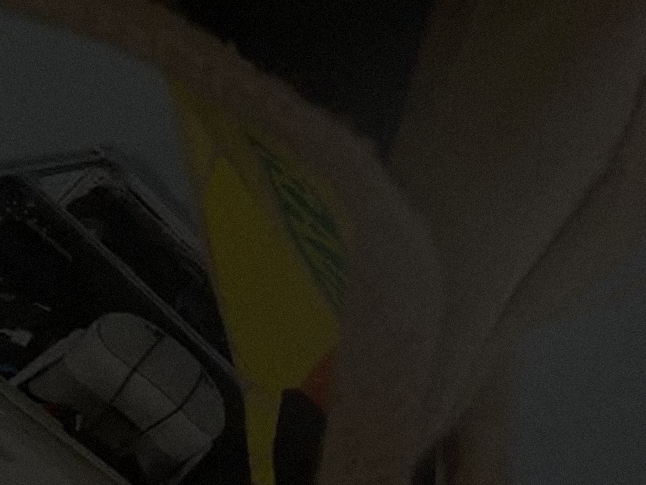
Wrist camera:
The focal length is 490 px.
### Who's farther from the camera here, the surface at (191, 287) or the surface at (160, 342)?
surface at (191, 287)

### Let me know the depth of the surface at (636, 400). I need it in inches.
37.3

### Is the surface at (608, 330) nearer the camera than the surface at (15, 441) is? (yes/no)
no

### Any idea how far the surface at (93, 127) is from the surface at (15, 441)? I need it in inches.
25.4

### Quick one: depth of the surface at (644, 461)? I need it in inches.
38.6

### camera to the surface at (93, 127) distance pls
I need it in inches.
33.6

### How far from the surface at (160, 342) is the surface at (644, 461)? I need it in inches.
42.1

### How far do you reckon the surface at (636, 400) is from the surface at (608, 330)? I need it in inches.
7.2

